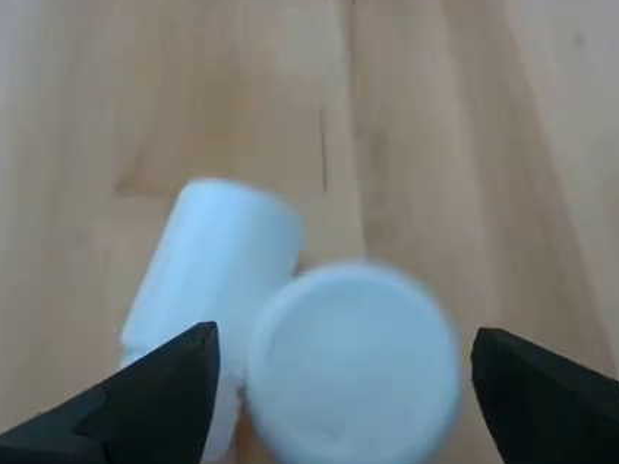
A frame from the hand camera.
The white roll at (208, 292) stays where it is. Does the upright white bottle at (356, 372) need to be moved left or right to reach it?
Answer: left
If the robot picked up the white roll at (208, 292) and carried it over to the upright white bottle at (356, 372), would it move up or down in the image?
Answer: down
